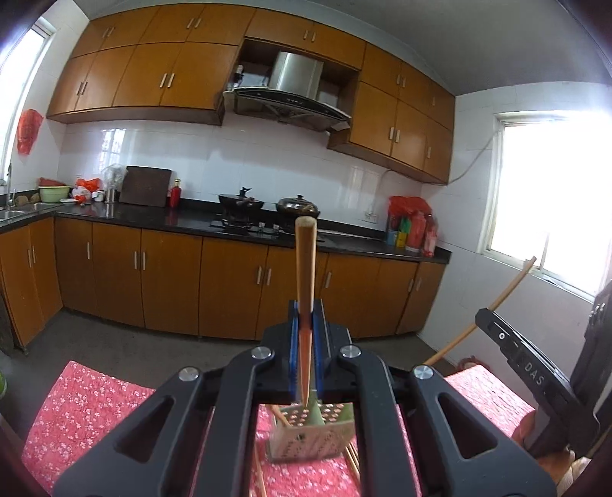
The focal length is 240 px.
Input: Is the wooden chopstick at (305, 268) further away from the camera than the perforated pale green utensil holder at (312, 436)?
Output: no
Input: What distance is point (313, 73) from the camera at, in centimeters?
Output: 137.0 cm
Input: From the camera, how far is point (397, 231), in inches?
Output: 81.0 in
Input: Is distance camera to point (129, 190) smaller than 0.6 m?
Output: no
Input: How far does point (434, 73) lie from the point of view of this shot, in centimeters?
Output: 155.1 cm
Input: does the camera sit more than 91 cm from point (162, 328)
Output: yes
